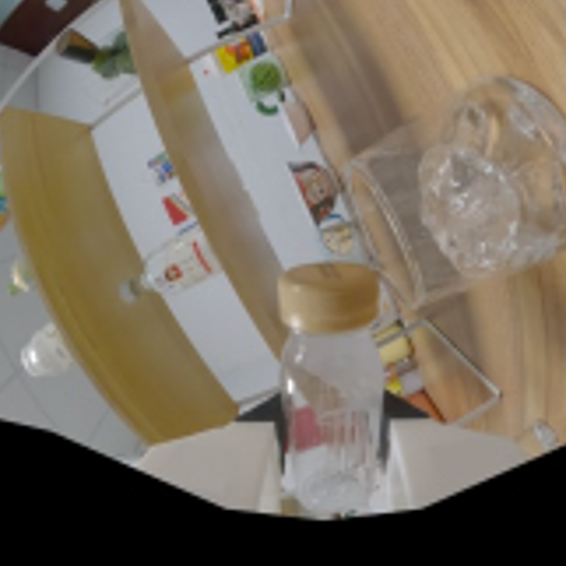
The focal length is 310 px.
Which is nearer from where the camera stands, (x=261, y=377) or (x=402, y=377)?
(x=402, y=377)

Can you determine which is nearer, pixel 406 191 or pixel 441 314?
pixel 406 191

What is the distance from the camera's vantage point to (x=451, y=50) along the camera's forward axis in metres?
0.098

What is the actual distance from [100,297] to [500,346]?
37.5 cm

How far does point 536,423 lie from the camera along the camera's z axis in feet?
0.555

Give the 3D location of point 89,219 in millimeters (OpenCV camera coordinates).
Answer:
(-228, -64, 299)

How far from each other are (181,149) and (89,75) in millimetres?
125

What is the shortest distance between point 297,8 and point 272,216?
1758mm

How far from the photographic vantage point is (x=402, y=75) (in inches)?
6.13

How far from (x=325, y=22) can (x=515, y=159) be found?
0.256 metres

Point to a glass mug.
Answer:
[497, 184]

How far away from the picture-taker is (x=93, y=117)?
1780 mm

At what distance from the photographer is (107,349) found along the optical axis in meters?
0.256

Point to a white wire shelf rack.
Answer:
(195, 184)

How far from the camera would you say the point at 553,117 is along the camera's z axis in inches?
2.38

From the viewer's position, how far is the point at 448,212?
0.260 feet

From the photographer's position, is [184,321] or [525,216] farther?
[184,321]

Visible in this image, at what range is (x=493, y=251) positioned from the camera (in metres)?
0.082

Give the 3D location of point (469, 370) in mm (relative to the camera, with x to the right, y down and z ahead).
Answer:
(219, 114, 312)
